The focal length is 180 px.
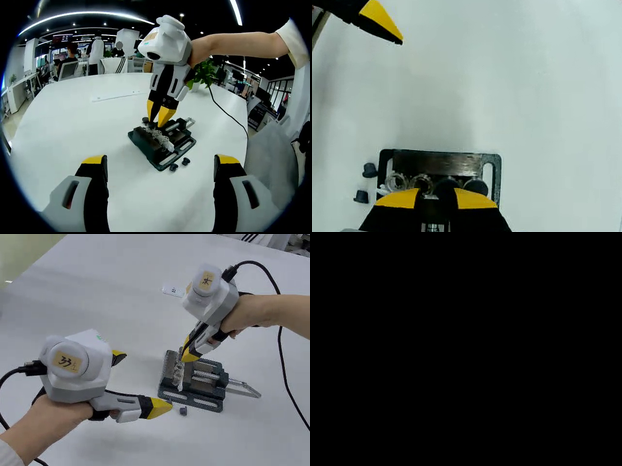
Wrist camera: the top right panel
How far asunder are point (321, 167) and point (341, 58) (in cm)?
17.5

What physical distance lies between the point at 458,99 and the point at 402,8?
20.1 cm

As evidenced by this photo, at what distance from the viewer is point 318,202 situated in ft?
0.536

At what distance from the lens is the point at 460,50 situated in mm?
240

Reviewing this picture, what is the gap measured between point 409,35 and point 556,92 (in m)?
0.233

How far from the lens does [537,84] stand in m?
0.234

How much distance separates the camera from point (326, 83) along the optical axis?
0.697 ft

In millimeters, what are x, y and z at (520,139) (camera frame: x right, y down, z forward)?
(66, 29, 212)

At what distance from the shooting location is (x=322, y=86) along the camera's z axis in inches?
8.28

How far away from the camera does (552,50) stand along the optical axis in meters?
0.254

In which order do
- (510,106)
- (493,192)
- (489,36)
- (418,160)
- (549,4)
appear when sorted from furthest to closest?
1. (549,4)
2. (489,36)
3. (510,106)
4. (493,192)
5. (418,160)

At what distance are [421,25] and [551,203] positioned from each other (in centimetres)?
31.9

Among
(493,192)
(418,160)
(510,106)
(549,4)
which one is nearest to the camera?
(418,160)

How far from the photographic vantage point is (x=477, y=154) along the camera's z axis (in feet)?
0.520

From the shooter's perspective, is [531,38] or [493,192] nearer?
[493,192]

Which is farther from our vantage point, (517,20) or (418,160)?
(517,20)

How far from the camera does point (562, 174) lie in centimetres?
20.3

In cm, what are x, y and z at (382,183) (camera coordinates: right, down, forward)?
(-9.2, 8.0, 17.8)

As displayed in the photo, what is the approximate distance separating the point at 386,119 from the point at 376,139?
0.029 m

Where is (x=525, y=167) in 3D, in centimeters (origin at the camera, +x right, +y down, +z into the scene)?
(7.3, 6.2, 20.3)

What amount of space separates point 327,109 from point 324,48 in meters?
0.130

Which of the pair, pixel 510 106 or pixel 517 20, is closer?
pixel 510 106

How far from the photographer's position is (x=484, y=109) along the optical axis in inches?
8.61
